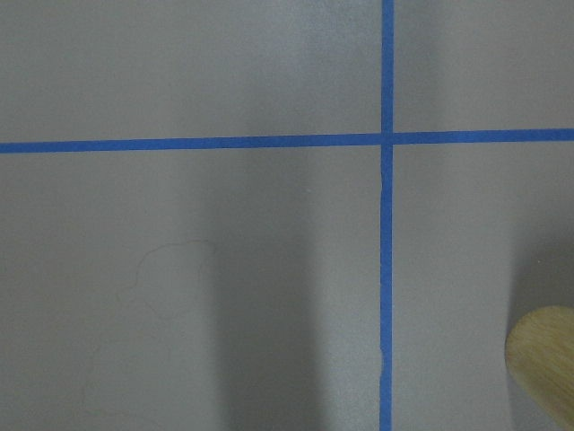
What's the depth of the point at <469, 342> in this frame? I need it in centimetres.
34.6 cm
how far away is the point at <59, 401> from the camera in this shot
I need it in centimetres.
39.8 cm
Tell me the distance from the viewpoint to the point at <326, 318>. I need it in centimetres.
36.3 cm
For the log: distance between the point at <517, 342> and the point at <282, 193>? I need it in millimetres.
223 mm
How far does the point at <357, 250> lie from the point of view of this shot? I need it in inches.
14.1 in
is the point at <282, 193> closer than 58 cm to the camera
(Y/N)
Y
